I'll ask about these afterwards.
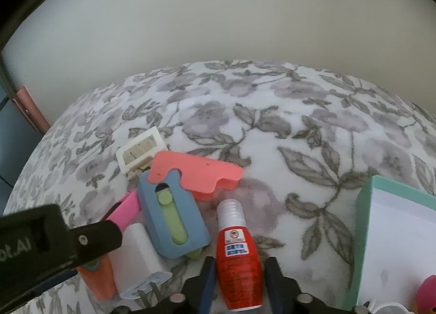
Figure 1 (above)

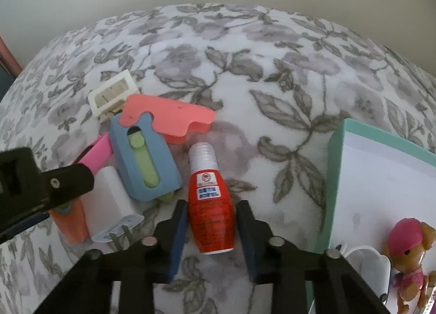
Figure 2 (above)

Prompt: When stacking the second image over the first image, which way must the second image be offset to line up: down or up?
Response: down

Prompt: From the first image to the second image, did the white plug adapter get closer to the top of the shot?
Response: yes

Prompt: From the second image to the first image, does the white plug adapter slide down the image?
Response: yes

